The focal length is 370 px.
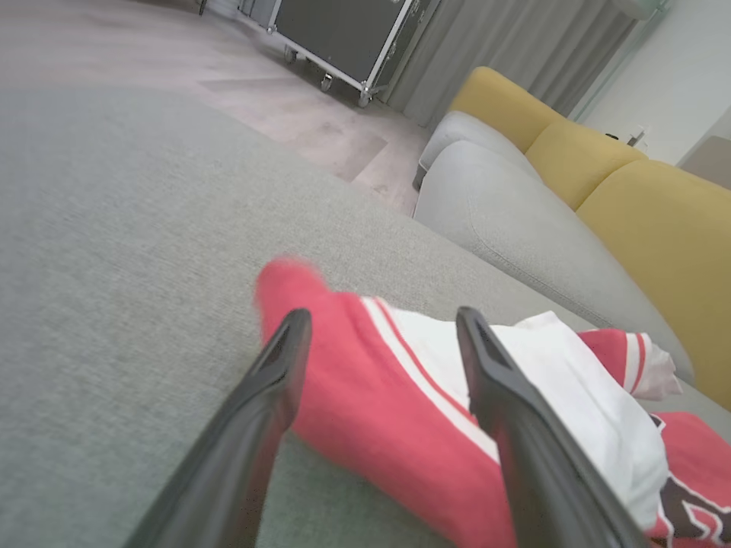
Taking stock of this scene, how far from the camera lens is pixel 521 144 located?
2.564m

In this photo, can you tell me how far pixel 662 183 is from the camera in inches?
45.15

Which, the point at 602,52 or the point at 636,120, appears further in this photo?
the point at 602,52

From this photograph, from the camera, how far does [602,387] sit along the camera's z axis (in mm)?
159

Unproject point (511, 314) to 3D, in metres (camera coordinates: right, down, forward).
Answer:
(0.124, 0.035, 0.312)

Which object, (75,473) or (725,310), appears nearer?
(75,473)

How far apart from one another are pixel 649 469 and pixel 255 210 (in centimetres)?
25.3

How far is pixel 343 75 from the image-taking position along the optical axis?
7.849ft

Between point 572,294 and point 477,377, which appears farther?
point 572,294

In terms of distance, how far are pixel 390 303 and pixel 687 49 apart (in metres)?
2.799

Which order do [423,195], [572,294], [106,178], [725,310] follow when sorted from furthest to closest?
[423,195]
[725,310]
[572,294]
[106,178]

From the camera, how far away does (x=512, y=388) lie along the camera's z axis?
7.4 centimetres

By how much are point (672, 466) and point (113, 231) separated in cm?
30.8

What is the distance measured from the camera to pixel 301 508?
0.127 m

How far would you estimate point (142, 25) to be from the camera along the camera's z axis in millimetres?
1724

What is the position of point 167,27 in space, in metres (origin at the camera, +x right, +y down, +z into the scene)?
(-0.984, -1.229, 1.889)

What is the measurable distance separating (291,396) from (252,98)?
1.852m

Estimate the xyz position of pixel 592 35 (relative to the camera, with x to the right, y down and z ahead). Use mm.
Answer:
(1827, -1934, 2935)

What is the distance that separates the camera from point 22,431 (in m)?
0.110

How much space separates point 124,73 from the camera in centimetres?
125.4

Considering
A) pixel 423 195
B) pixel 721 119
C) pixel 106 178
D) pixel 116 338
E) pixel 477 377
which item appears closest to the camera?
pixel 477 377

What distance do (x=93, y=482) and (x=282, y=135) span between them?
1542mm

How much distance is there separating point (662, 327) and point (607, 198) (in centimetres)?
85.5
